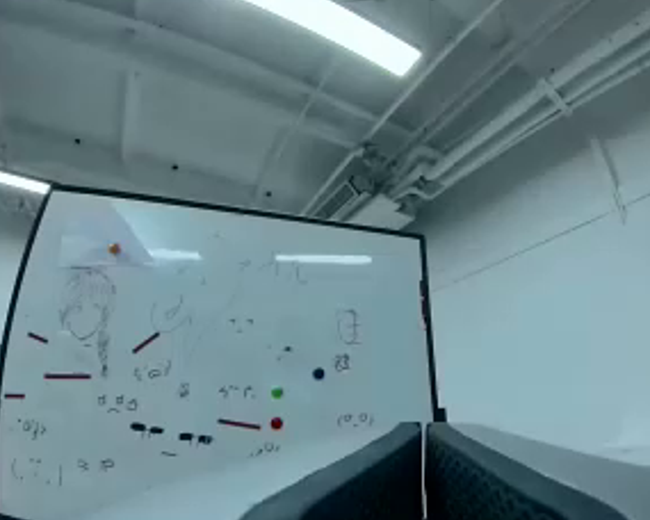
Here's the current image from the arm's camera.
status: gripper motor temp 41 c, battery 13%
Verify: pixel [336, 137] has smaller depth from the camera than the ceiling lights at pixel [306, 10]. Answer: No
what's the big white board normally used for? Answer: writing and drawing with markers
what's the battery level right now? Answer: 13%
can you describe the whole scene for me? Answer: the camera is tilted up at a dark-framed whiteboard covered in faint doodles, with dark red strips and some round coloured magnets stuck on it. above it is a pale ceiling with pipes and bright lights, and there's a plain wall on the right. two dark gripper fingers poke in at the bottom right.
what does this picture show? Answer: a whiteboard with doodles and magnets on it, seen from a low angle in a room with exposed pipes on the ceiling.
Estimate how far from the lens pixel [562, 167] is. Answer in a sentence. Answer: The camera is 2.06 meters from pixel [562, 167].
